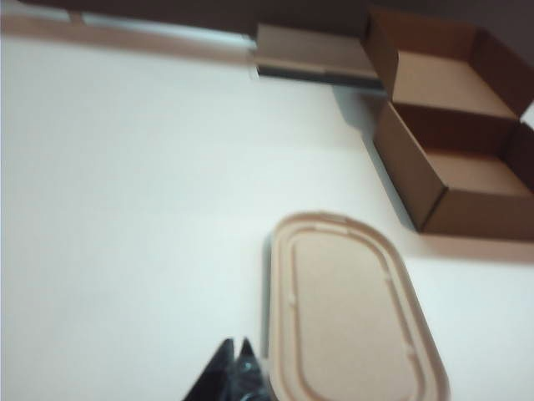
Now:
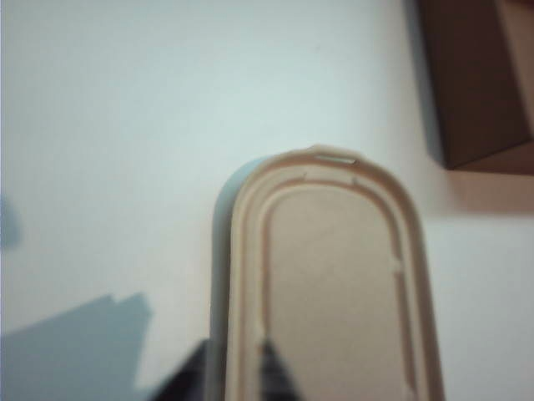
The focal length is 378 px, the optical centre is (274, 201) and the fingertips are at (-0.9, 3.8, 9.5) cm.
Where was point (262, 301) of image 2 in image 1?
[292, 285]
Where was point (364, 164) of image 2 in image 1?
[352, 221]
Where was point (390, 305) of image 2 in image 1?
[385, 297]
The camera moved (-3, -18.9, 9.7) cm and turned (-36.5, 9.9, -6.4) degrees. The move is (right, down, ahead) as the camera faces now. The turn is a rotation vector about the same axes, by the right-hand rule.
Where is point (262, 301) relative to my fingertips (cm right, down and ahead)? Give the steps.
Same point in image 1: (292, 285)
Lens distortion: small
With the camera's turn undone = (292, 285) rotated by (36.5, -9.9, 6.4) degrees = (228, 30)
Parallax in y = 30 - 301 = -271 px
Pixels from centre = 30 - 201 = -171 px
Depth = (focal length * move down - pixels from centre * move ahead) / parallax = (378 * (-18.9) - (-171) * 9.7) / (-271) = (-7144.2 - (-1658.7)) / (-271) = -5485.5 / (-271) = 20.2 cm
Right of the camera = (x - centre x) * depth / focal length = (262 - 274) * 20.2 / 378 = -0.6 cm
Down from the camera = (y - centre y) * depth / focal length = (301 - 201) * 20.2 / 378 = 5.3 cm
Offset = (right, down, depth) - fingertips = (-0.6, 5.3, 20.2) - (-0.9, 3.8, 9.5) = (0.3, 1.5, 10.7) cm
Would the fingertips close on that exact spot? no
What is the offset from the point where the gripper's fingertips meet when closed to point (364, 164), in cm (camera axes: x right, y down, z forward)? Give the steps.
Same point in image 1: (352, 221)
Lens distortion: small
With the camera's turn undone = (352, 221) rotated by (36.5, -9.9, 6.4) degrees = (304, -39)
Parallax in y = -39 - 164 = -203 px
Pixels from centre = -39 - 201 = -240 px
Depth = (focal length * move down - pixels from centre * move ahead) / parallax = (378 * (-18.9) - (-240) * 9.7) / (-203) = (-7144.2 - (-2328)) / (-203) = -4816.2 / (-203) = 23.7 cm
Right of the camera = (x - centre x) * depth / focal length = (364 - 274) * 23.7 / 378 = 5.6 cm
Down from the camera = (y - centre y) * depth / focal length = (164 - 201) * 23.7 / 378 = -2.3 cm
Offset = (right, down, depth) - fingertips = (5.6, -2.3, 23.7) - (-0.9, 3.8, 9.5) = (6.5, -6.1, 14.2) cm
Would the fingertips close on that exact spot? no
